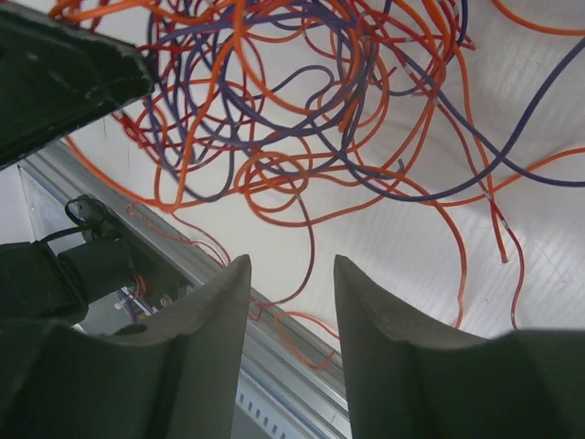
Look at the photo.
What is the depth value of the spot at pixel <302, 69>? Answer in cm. around 20.4 cm
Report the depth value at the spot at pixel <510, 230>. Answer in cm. around 17.1 cm
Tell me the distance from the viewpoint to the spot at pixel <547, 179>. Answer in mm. around 155 mm
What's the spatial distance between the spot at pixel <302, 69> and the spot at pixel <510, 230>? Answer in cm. around 13.9 cm
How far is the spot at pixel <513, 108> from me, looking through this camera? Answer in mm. around 154 mm
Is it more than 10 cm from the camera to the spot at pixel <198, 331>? no
